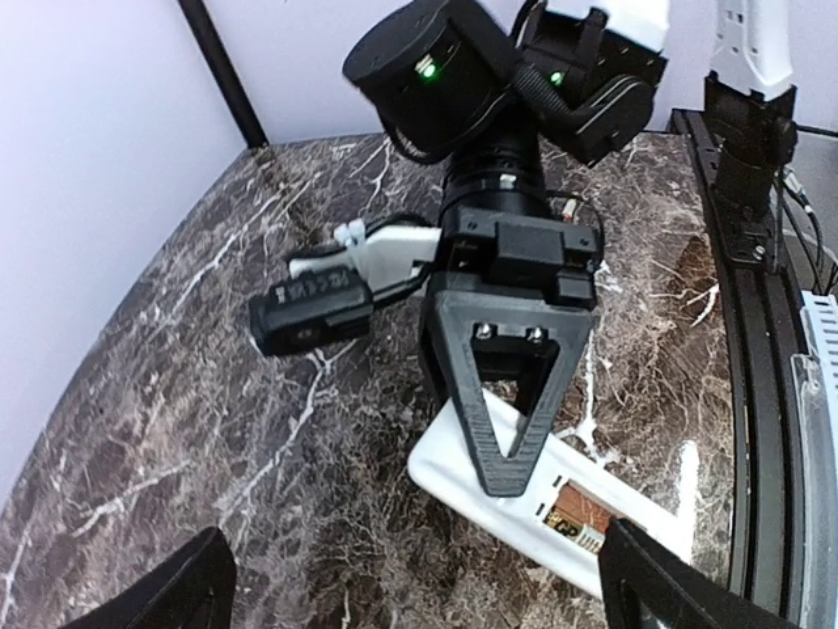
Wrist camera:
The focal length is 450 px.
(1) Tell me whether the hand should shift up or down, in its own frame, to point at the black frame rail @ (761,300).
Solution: The gripper should go down.
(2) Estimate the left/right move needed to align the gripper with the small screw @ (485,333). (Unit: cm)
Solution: Maybe 2.6 cm right.
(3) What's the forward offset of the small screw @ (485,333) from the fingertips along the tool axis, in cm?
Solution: The small screw @ (485,333): 9.1 cm.
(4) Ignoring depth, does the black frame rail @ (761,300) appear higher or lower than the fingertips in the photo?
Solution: In the photo, the black frame rail @ (761,300) appears higher than the fingertips.
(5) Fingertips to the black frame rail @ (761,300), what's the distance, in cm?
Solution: It measures 38.2 cm.
